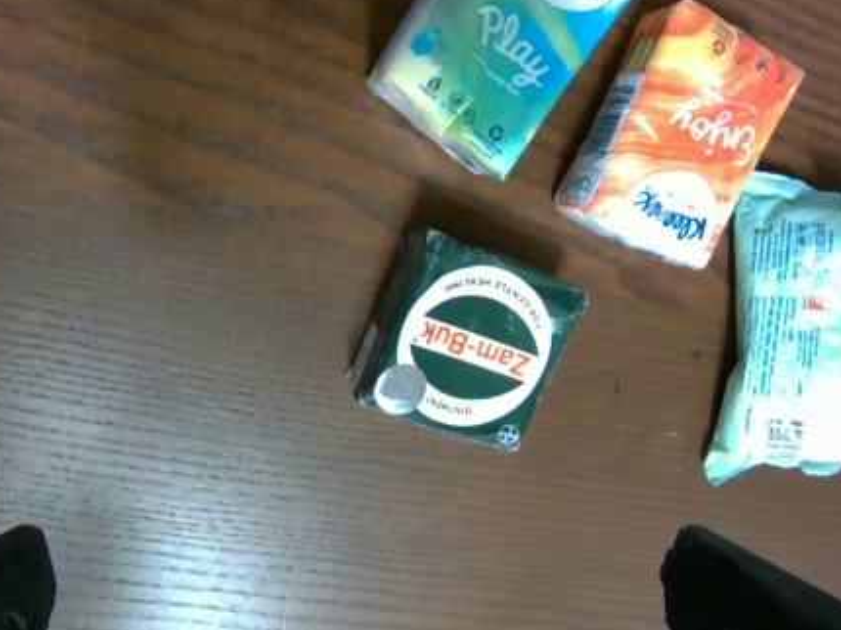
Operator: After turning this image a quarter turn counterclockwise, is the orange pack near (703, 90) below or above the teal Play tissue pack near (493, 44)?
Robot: Above.
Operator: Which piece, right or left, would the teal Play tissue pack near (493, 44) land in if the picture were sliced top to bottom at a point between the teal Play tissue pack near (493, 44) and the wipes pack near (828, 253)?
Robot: Left.
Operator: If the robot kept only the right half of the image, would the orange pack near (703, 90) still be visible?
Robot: Yes.
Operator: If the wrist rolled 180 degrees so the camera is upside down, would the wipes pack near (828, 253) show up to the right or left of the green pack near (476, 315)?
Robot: Left.
